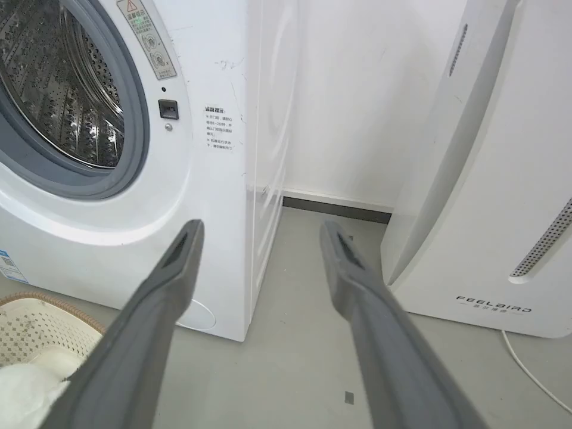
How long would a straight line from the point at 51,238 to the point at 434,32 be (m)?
0.885m
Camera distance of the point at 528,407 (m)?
0.567m
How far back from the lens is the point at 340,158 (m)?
0.871m
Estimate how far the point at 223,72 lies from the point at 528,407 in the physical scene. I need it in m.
0.771m
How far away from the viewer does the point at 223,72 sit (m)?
0.283m
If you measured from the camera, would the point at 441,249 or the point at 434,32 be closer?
The point at 441,249
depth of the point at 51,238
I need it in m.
0.499m
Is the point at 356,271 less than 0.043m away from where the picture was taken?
No
